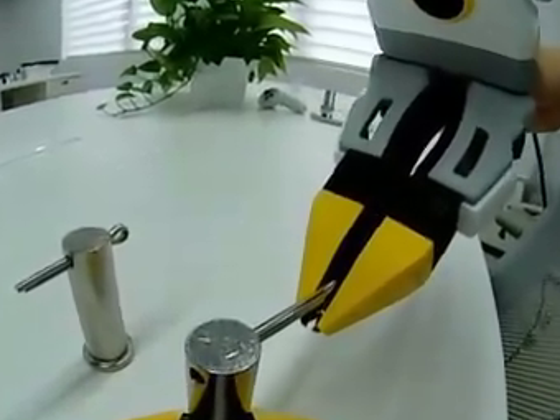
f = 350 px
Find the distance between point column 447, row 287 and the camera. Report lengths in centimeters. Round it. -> About 25 centimeters.
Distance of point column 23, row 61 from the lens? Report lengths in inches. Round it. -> Close to 142 inches.
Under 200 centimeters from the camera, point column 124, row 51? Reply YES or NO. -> NO
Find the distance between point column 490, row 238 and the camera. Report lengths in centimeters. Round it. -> I'd estimate 207 centimeters.
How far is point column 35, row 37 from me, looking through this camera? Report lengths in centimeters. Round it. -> Depth: 344 centimeters.
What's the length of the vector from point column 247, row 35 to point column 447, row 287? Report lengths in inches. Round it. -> 28 inches or so.
